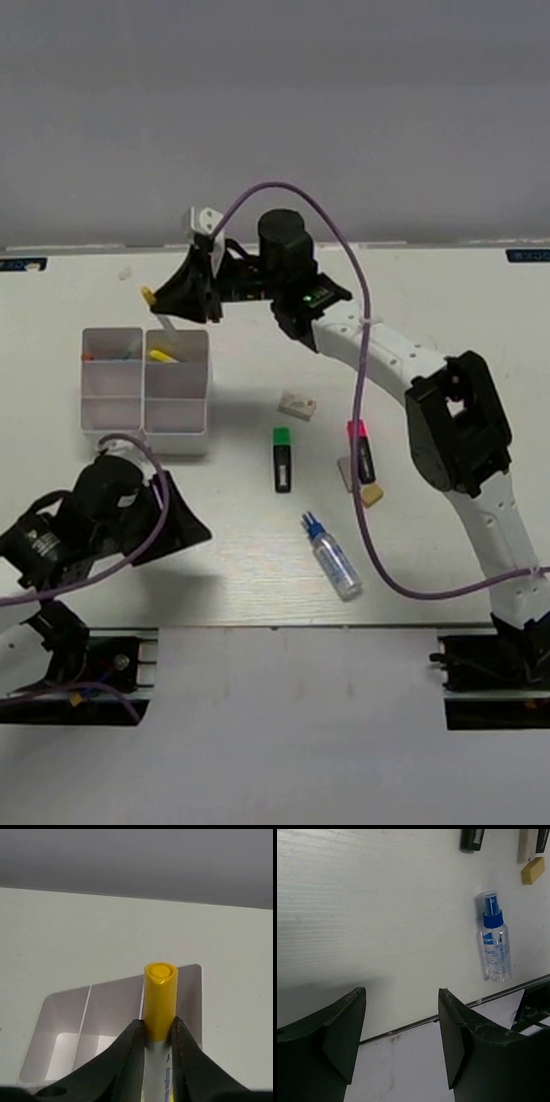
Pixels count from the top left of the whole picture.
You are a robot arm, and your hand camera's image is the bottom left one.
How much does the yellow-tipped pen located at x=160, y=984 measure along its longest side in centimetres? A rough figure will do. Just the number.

3

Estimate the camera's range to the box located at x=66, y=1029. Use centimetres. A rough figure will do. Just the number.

38

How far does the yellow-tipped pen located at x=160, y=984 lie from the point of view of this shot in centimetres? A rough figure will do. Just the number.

13

